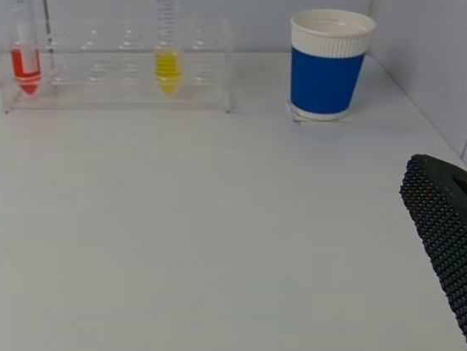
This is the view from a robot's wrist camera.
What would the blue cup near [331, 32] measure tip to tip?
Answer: 11.0 centimetres.
